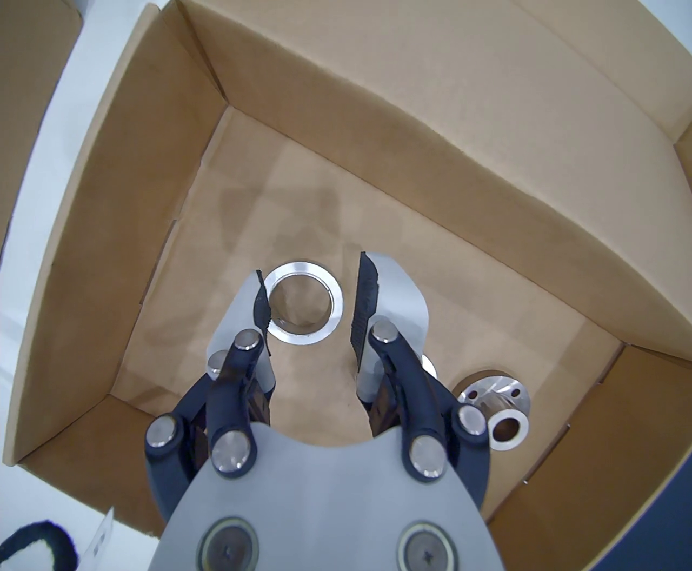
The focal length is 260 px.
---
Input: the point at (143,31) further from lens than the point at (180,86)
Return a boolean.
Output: False
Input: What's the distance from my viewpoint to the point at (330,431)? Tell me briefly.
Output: The point at (330,431) sits about 0.181 meters away.
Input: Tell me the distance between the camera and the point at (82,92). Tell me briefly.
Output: Maybe 0.144 meters.
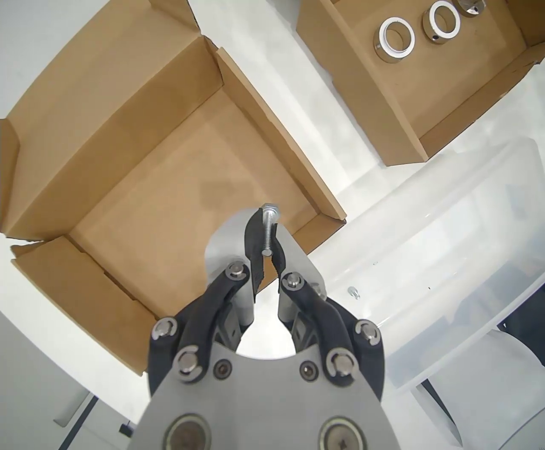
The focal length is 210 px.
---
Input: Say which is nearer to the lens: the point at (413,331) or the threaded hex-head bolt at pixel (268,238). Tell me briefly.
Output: The threaded hex-head bolt at pixel (268,238) is in front.
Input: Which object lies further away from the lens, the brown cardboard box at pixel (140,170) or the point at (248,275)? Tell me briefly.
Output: The brown cardboard box at pixel (140,170) sits farther back.
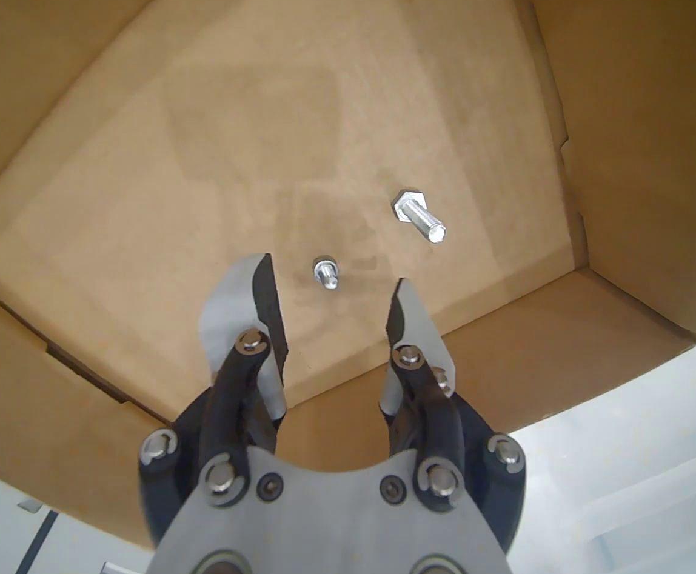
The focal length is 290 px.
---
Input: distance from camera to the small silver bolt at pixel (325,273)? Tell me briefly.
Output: 0.142 meters or so.
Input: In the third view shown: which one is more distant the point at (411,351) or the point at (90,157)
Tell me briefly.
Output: That would be the point at (90,157).
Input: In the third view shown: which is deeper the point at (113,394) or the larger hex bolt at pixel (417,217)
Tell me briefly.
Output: The point at (113,394), I'd say.
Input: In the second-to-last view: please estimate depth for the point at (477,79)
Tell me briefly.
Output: The depth is 0.256 meters.
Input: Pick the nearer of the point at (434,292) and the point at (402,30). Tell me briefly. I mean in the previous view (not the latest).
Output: The point at (402,30), by the look of it.
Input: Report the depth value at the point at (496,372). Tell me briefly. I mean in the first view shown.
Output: It's 0.165 meters away.
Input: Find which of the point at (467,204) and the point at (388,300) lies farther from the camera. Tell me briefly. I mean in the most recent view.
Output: The point at (388,300) is the farther one.
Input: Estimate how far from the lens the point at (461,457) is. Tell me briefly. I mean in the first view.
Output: The camera is 0.061 meters from the point at (461,457).
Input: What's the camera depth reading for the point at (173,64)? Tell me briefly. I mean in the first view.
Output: Estimated at 0.098 meters.
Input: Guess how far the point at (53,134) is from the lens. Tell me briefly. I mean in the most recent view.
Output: Its depth is about 0.107 meters.
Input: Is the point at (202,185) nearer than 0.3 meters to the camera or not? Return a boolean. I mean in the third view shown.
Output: True
